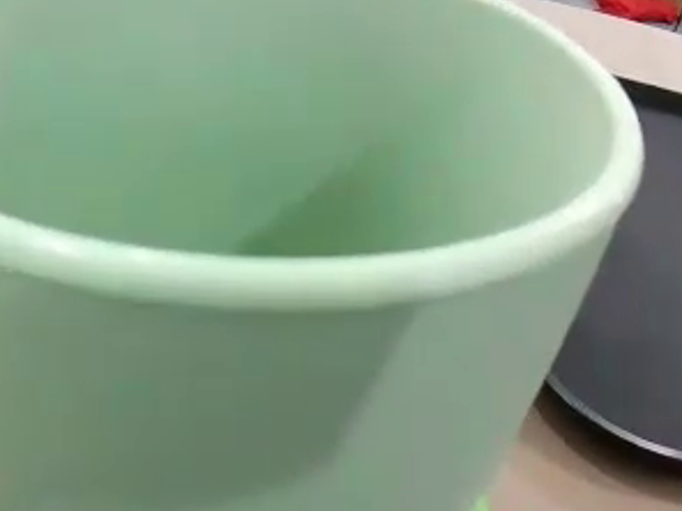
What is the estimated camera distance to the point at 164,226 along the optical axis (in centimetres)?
13.3

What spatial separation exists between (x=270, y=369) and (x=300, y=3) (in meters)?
0.074

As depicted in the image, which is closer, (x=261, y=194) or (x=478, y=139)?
(x=478, y=139)

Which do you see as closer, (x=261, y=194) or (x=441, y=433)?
(x=441, y=433)

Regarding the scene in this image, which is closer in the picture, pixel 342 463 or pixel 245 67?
pixel 342 463

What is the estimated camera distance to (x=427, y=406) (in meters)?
0.067

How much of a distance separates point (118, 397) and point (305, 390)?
0.014 meters

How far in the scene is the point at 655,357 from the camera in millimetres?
312

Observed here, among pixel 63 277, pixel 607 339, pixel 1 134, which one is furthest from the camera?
pixel 607 339

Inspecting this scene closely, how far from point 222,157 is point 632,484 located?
7.80 inches

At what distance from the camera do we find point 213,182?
131 millimetres

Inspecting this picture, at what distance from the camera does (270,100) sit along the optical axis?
0.125m

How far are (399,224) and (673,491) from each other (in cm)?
19.0

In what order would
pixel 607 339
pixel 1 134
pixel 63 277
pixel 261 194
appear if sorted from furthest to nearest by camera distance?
pixel 607 339, pixel 261 194, pixel 1 134, pixel 63 277

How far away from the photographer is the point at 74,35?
0.365ft

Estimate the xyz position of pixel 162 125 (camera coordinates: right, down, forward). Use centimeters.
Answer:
(-2.7, -2.0, 12.5)

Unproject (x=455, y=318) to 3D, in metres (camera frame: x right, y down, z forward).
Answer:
(0.008, 0.005, 0.061)

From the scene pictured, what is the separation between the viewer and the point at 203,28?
0.119 m

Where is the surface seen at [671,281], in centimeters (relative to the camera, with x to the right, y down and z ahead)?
(15.1, 1.3, 36.0)

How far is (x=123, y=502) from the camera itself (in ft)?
0.222

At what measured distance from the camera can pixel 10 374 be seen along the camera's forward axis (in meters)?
0.060

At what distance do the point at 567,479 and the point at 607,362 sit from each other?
0.063m
